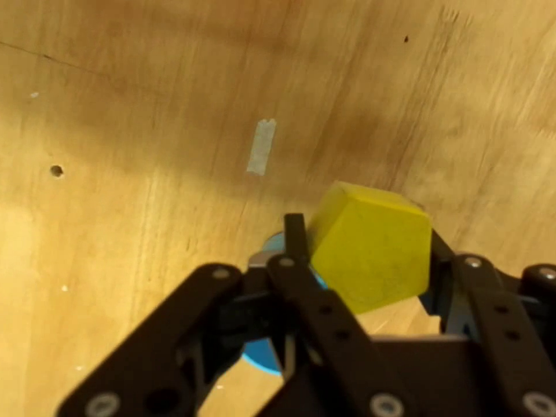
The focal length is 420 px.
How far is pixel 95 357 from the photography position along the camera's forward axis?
0.38m

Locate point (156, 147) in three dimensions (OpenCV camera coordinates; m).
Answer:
(-0.090, -0.045, 0.315)

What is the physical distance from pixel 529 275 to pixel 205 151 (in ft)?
0.78

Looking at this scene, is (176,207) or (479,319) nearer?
(479,319)

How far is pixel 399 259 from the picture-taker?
141 millimetres

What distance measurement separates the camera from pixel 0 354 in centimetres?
38.8

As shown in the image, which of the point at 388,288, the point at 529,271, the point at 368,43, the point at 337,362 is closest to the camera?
the point at 337,362

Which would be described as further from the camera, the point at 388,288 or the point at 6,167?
the point at 6,167

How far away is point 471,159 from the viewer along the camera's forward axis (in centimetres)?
30.2

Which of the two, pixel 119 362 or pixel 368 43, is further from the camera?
pixel 368 43

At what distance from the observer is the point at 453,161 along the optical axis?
303 millimetres

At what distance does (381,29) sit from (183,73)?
136 millimetres

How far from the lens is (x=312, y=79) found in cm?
29.2

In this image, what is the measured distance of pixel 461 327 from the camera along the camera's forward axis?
10.6cm

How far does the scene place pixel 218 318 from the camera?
0.351ft

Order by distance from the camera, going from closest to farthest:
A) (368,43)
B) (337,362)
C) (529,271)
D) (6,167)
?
(337,362) < (529,271) < (368,43) < (6,167)

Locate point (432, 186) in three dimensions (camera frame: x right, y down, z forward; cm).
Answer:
(11.3, -1.6, 31.0)

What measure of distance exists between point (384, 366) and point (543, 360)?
0.03m

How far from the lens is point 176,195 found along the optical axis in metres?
0.33

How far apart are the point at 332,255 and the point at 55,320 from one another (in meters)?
0.32

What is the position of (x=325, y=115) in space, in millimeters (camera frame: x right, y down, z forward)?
(34, -65, 299)

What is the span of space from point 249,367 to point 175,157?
194 millimetres

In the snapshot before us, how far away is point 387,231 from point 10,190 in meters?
0.31
